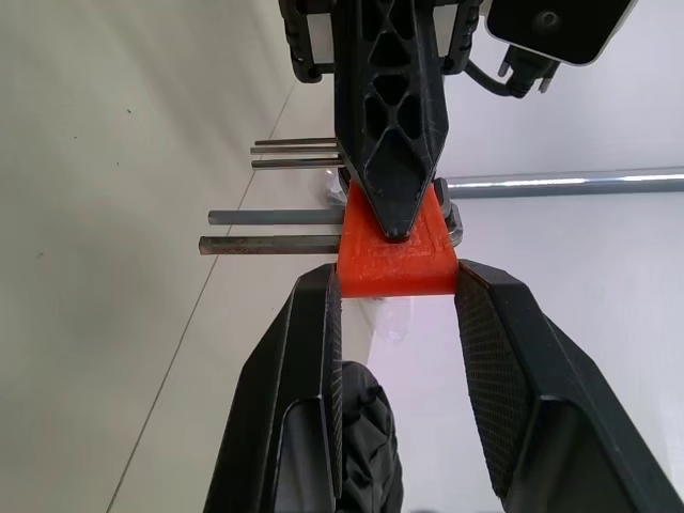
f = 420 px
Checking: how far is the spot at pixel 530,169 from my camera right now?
892 mm
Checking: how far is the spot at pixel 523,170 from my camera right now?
901 mm
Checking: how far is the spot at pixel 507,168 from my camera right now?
916 mm
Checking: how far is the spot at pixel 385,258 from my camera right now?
97 mm
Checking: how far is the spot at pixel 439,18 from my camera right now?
127 mm
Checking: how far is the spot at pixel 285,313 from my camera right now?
75 mm
